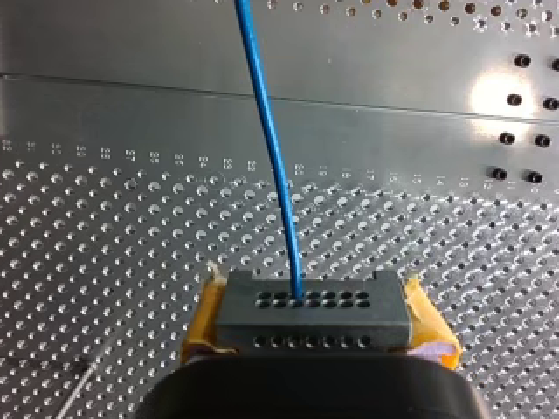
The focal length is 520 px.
[request] Point [540, 98] — depth (centimetres)? No need to be exact.
[reply] approximately 42cm
[request] Which one's nearer, point [558, 370] or point [397, 23]?
[reply] point [397, 23]
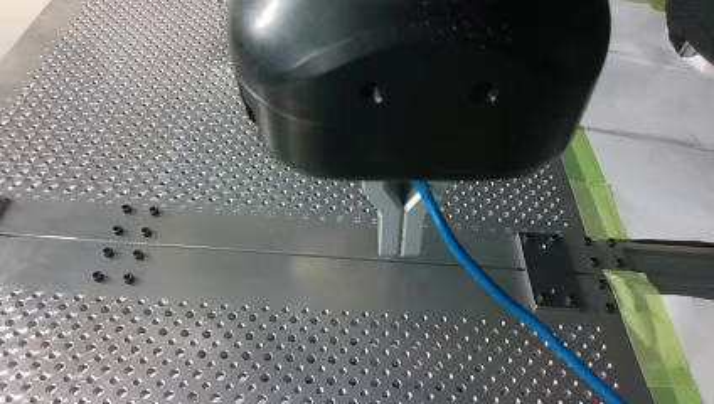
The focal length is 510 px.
[request] Point [248, 169] — depth (centimetres)? No need to be exact.
[reply] approximately 63cm
[request] Which one's nearer, point [162, 118] or point [280, 312]?
[reply] point [280, 312]
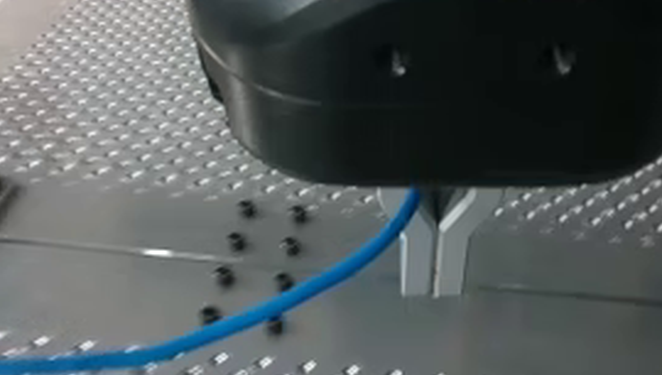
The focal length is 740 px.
[request] Point [572, 189] — depth (centimetres)? No need to be exact.
[reply] approximately 47cm
[request] Which one's nearer, point [643, 207] or point [104, 297]?
[reply] point [104, 297]
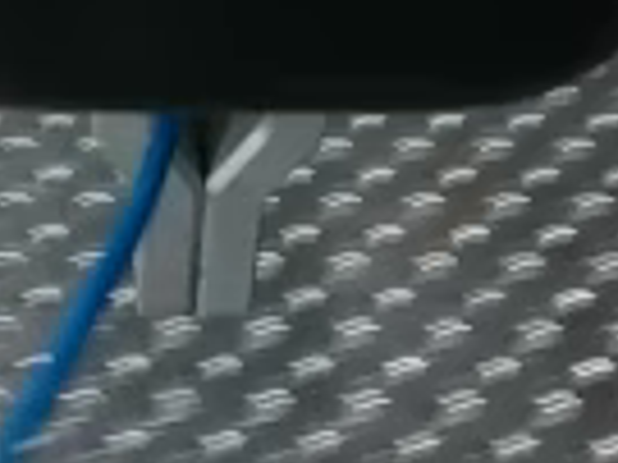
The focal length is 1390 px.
[request] Point [359, 231] — depth (centimetres)? No need to be exact.
[reply] approximately 34cm
[request] Which one's nearer, point [560, 116] or point [139, 359]?
[reply] point [139, 359]
